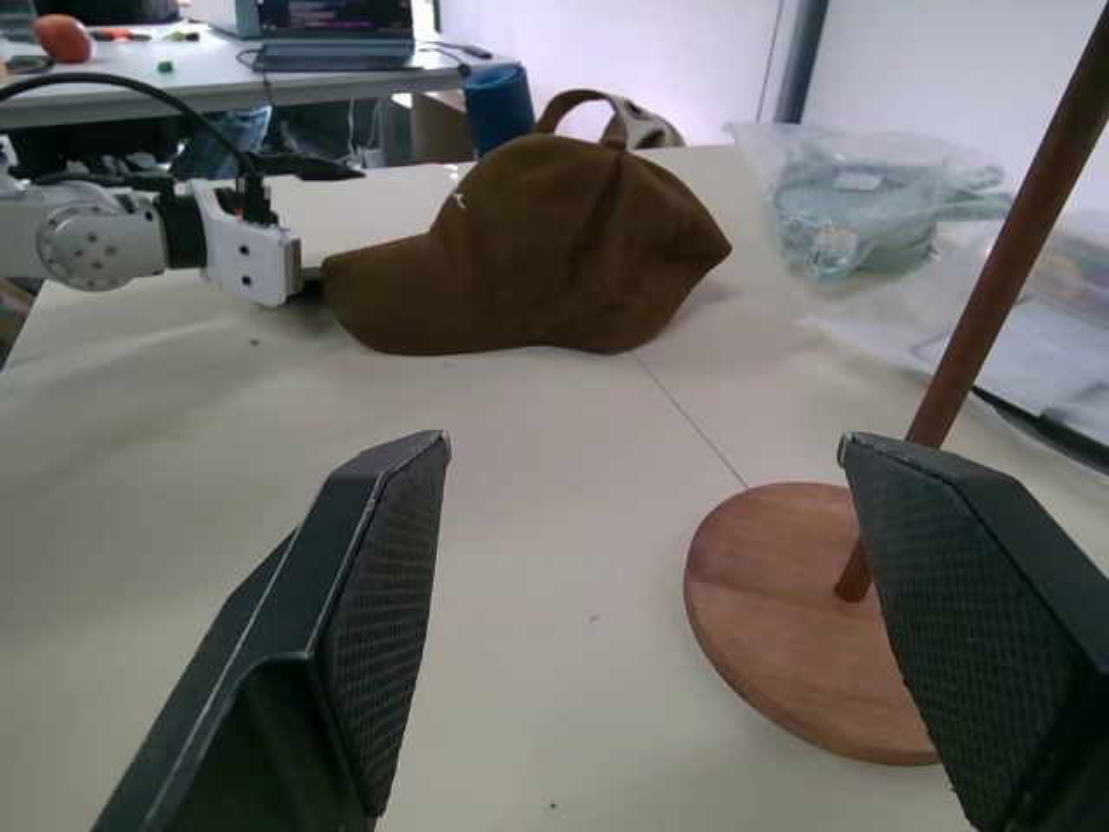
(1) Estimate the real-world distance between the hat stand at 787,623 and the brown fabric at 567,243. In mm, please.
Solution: approximately 284 millimeters
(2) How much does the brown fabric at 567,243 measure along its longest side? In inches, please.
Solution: approximately 9.3 inches
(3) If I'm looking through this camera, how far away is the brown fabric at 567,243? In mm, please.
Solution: approximately 470 millimeters
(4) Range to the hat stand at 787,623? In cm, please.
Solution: approximately 30.5 centimeters
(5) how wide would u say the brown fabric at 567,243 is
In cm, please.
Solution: approximately 14.1 centimeters
